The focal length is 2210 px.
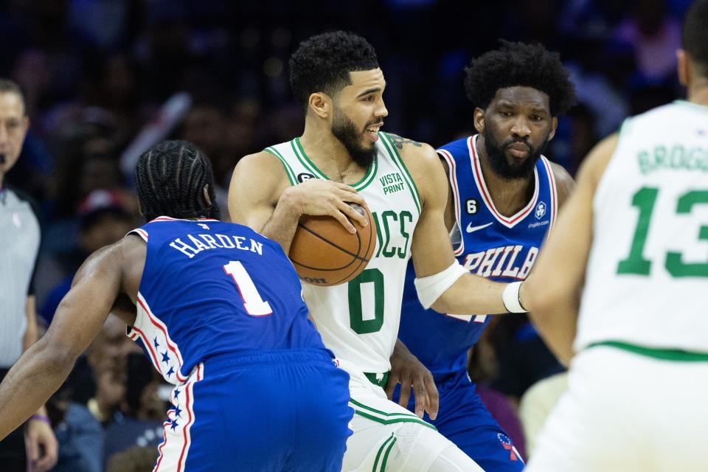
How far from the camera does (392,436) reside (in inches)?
358

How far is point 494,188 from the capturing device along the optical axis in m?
11.3

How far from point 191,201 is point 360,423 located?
48.9 inches

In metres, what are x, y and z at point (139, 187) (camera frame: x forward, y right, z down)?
(8.77, -0.85, -0.19)

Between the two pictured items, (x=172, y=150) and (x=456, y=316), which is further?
(x=456, y=316)

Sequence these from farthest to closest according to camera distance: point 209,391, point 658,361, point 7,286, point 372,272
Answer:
point 7,286 > point 372,272 > point 209,391 > point 658,361

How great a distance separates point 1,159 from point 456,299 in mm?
3137

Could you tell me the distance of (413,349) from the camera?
37.2 feet

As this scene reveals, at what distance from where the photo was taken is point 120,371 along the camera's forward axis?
14.0 metres

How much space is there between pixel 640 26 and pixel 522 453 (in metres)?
9.11

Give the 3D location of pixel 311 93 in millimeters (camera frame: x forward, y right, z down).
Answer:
(10352, -198, -667)

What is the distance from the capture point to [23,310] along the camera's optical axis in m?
12.1

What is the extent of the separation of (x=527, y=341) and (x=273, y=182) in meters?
6.67

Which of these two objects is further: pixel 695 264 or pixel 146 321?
pixel 146 321

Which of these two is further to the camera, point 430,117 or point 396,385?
point 430,117

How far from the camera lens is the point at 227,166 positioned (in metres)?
20.7

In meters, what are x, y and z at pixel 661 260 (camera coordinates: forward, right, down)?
(6.11, 0.85, 0.07)

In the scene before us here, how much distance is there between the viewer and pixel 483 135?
11539 mm

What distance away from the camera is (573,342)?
22.2ft

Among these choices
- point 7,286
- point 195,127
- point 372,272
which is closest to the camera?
point 372,272

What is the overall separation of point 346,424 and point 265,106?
1579 centimetres

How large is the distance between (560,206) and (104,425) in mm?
4282

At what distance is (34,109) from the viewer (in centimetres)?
2272
